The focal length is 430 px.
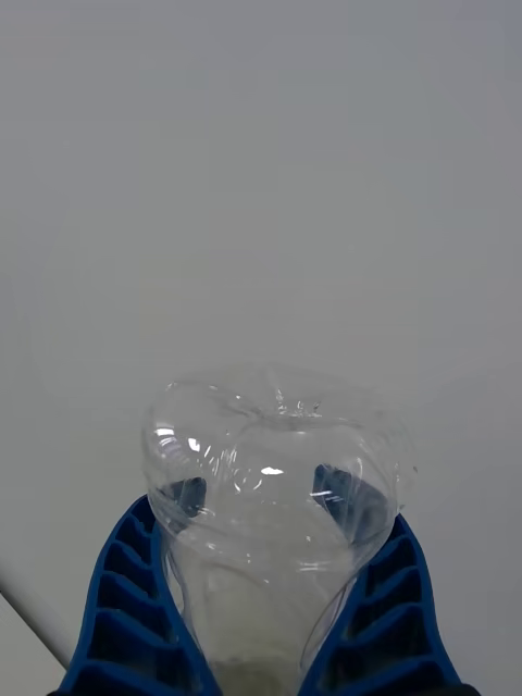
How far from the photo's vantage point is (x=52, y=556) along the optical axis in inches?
16.94

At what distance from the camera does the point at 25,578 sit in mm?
462

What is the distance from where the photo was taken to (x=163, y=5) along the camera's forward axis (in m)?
0.294

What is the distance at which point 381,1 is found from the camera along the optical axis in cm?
26.0

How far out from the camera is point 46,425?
1.263 ft

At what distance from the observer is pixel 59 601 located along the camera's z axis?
1.452 ft

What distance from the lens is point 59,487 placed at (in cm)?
39.8

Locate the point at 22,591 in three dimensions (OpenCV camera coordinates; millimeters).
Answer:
(-261, 267, 470)

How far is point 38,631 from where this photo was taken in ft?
1.525

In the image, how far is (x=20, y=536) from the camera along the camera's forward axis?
44.5cm
